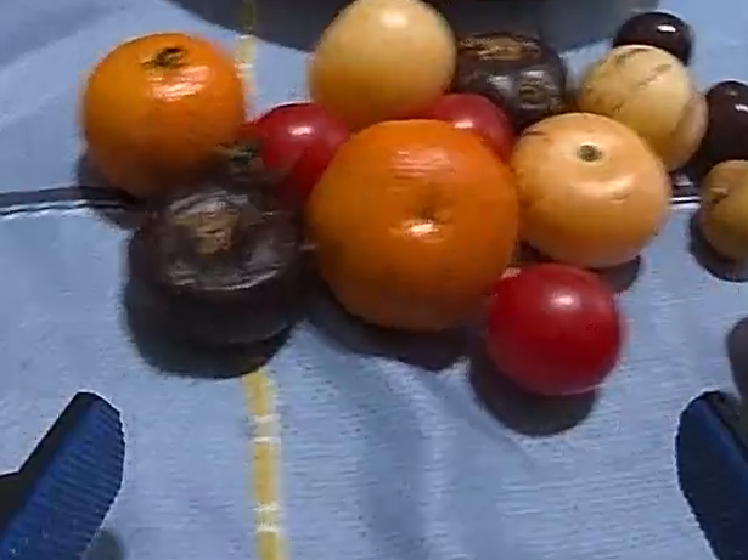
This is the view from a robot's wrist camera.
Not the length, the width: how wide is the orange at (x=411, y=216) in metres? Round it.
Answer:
0.04 m
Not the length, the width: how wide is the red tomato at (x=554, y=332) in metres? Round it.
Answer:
0.03 m
